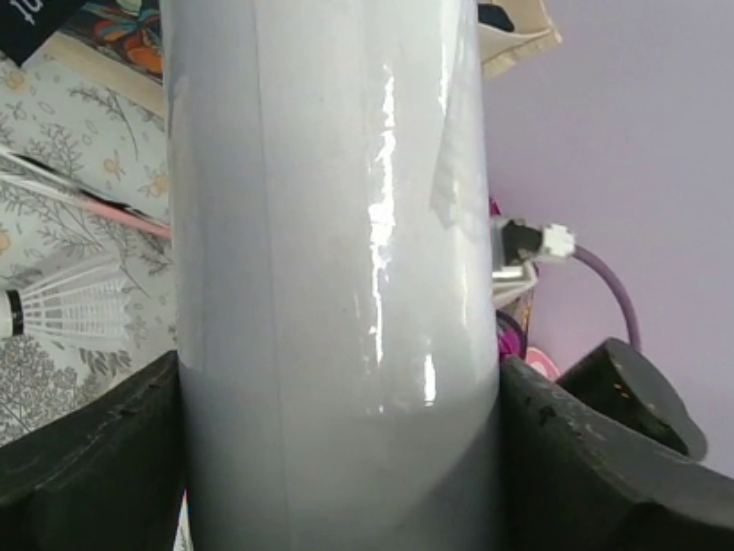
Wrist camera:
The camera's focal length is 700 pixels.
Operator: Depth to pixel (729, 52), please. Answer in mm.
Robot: 597 millimeters
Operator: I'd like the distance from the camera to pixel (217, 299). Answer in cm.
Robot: 11.3 centimeters
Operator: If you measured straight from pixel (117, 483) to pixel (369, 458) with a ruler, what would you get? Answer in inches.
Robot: 1.5 inches
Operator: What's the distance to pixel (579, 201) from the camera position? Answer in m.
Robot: 0.741 meters
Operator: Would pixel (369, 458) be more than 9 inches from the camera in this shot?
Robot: nope
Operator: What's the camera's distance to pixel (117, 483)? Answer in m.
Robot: 0.097 meters
